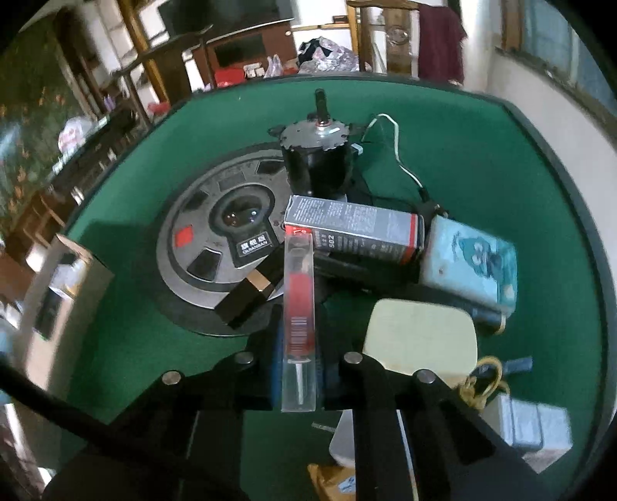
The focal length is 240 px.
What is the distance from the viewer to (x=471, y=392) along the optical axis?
8.8 cm

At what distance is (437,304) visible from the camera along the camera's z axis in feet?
0.389

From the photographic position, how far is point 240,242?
0.618 ft

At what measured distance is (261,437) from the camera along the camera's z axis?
0.108m

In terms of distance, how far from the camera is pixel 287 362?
97mm

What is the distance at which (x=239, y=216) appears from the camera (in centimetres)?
20.5

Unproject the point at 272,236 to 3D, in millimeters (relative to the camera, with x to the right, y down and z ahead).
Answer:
(-19, -14, 185)

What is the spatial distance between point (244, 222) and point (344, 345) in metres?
0.145

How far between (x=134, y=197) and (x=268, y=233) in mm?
240

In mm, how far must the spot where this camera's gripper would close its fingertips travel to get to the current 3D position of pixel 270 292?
37

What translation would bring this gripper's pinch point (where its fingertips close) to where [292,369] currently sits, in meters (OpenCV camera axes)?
(-0.003, 0.014, -0.034)

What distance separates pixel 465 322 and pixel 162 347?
7.97 inches

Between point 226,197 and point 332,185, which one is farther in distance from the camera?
point 226,197

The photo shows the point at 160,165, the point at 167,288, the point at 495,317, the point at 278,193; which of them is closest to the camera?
the point at 495,317

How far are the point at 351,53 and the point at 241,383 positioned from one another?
6.003 ft

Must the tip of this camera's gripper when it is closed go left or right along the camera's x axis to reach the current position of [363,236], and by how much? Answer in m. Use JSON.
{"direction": "right", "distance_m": 0.039}

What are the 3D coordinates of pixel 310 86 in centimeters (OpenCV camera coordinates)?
(2.7, -32.5, 37.8)

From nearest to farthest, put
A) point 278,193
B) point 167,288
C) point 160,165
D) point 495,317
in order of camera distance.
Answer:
1. point 495,317
2. point 167,288
3. point 278,193
4. point 160,165

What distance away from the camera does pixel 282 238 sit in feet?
0.598

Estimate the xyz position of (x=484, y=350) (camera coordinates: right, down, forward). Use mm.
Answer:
(117, 60, 105)

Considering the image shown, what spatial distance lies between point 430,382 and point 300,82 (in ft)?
1.712

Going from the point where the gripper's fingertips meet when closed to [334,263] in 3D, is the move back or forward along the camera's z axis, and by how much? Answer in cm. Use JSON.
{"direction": "forward", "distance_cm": 2.3}

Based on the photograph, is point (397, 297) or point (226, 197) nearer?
point (397, 297)

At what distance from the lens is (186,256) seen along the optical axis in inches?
7.58

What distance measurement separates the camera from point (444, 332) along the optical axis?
0.100 meters

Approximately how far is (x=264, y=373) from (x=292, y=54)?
85.10 inches
